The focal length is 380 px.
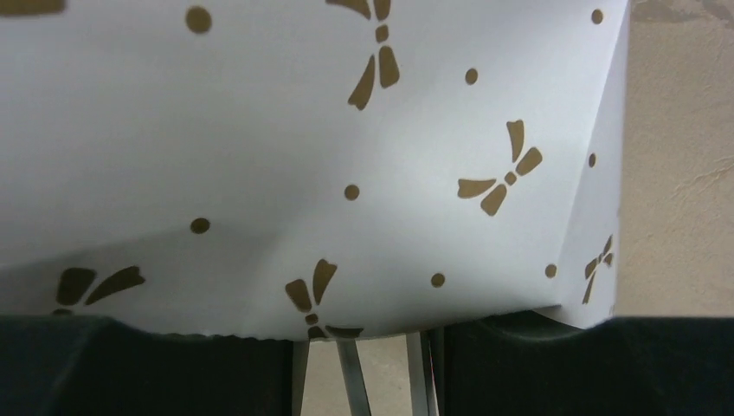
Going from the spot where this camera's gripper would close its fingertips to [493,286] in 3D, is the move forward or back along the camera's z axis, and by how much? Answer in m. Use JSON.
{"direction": "back", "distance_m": 0.071}

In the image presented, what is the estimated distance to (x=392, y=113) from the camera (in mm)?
65

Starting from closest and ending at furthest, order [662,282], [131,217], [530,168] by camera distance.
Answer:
[131,217]
[530,168]
[662,282]

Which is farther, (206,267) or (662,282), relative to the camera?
(662,282)

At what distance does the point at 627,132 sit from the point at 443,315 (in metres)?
0.188

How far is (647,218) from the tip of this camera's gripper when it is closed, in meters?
0.160

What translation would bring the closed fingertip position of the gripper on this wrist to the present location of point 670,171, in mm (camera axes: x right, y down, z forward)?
(162, -39, 50)

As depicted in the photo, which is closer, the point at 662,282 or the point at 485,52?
the point at 485,52

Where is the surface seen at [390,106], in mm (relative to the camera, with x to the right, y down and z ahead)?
(3, -19, 65)

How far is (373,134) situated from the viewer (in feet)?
0.213

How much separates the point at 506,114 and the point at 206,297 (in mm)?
65

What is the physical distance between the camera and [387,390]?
22.0cm

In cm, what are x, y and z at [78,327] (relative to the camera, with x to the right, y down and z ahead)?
(-2.8, 1.1, 3.5)

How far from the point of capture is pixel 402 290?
0.073 meters

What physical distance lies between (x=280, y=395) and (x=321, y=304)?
0.038m

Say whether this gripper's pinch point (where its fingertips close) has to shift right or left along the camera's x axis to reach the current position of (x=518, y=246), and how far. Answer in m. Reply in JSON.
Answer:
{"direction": "right", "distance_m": 0.032}

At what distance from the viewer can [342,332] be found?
0.241 feet

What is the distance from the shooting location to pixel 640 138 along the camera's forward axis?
202 mm

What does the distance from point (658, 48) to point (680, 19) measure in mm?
19

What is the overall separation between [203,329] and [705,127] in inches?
10.03

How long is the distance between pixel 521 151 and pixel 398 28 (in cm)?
3.4

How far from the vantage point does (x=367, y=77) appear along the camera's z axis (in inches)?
2.45

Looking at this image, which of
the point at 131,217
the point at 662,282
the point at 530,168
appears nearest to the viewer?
the point at 131,217

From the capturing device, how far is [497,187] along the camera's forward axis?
74mm

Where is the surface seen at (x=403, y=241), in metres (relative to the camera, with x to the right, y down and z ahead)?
(0.006, 0.005, 0.070)

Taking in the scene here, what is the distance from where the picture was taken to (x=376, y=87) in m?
0.063
